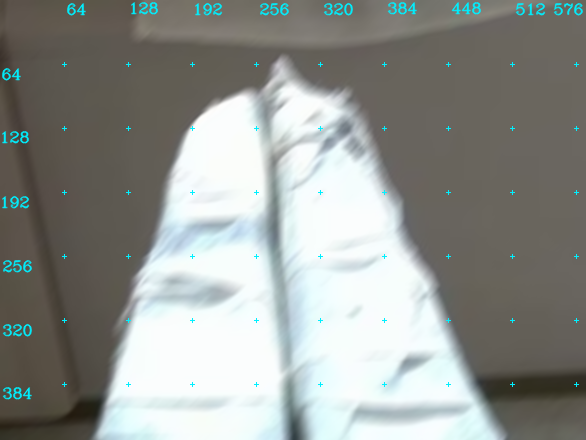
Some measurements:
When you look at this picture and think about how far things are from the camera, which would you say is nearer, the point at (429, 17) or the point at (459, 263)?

the point at (429, 17)

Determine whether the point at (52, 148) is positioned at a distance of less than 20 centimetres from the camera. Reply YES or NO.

NO

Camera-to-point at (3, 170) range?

53.4 centimetres

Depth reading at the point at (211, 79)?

51.7 centimetres

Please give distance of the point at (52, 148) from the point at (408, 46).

20.2 centimetres

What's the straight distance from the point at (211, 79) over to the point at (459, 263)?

23.8 centimetres

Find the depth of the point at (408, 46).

51.5 centimetres

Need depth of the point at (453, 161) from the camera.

58.8 centimetres

